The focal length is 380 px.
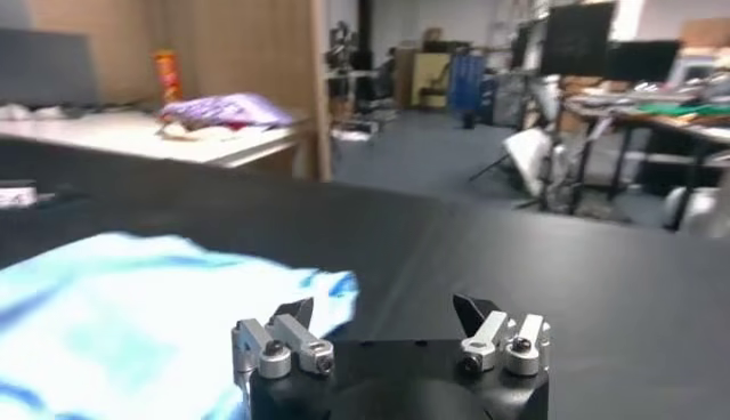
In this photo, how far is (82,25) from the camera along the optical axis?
145.2 cm

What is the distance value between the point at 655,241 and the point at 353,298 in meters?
0.396

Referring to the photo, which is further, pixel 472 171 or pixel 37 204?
pixel 472 171

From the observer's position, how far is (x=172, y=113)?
39.62 inches

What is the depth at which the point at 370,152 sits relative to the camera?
4.269m

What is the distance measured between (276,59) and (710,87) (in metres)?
2.417

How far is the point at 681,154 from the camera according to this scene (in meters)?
3.036

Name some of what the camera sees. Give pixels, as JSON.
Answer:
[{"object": "shirt", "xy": [137, 308]}]

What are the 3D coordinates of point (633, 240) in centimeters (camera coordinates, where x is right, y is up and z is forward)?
(33.6, -3.0, 46.9)

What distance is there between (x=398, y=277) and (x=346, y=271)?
5.7cm

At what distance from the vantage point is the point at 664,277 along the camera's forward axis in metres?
0.391

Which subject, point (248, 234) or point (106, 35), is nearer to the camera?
point (248, 234)

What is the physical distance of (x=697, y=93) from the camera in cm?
221.8

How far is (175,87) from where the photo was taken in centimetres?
150.4

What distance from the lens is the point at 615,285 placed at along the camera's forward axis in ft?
1.240

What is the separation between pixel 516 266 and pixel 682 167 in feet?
11.644

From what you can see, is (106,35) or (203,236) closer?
(203,236)

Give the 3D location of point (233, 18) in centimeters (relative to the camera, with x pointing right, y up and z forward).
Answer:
(-49.7, 73.3, 138.5)
